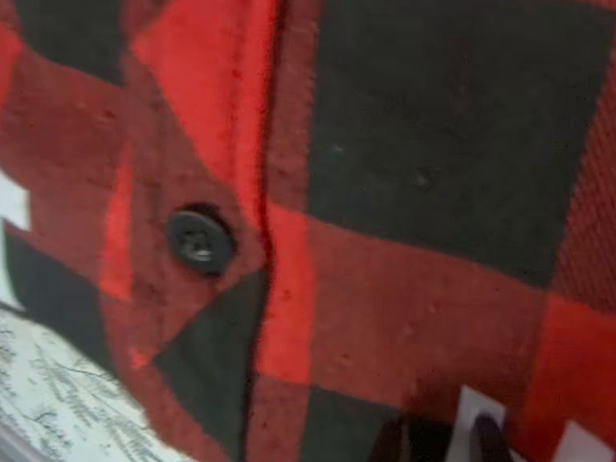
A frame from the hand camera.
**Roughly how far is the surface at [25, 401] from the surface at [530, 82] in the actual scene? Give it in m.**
0.257

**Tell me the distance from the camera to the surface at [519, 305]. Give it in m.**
0.082

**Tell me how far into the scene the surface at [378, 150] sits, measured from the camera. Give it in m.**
0.082

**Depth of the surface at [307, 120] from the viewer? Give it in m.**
0.087

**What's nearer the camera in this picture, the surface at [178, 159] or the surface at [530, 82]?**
surface at [530, 82]

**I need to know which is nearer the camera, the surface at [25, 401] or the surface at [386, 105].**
surface at [386, 105]

